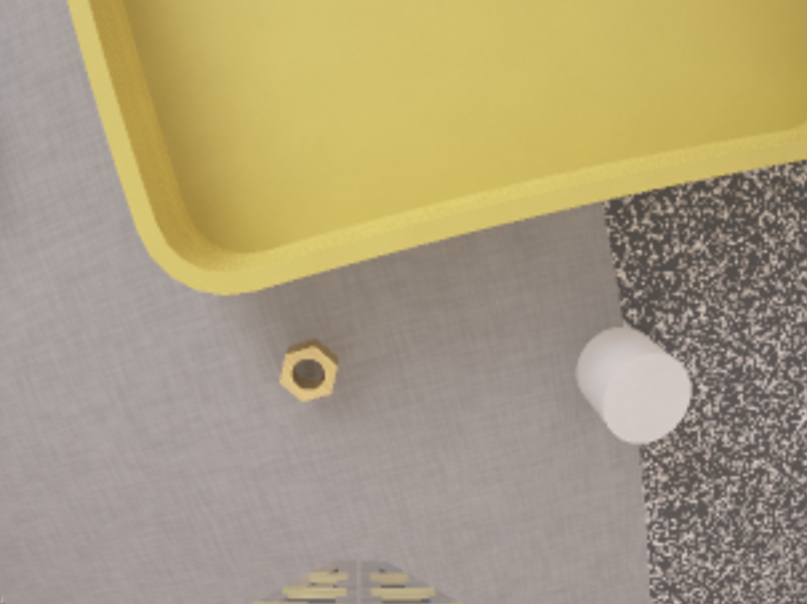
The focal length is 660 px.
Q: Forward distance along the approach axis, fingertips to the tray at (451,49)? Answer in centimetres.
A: Still 8.7 cm.
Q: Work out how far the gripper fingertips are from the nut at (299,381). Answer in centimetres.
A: I'd put it at 9.4 cm.
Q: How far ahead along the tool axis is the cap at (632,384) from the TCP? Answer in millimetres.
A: 68 mm more.
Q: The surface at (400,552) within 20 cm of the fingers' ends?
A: Yes.
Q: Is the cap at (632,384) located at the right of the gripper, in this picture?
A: Yes.
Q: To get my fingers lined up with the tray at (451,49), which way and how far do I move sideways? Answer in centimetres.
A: I'd say 2.6 cm to the right.
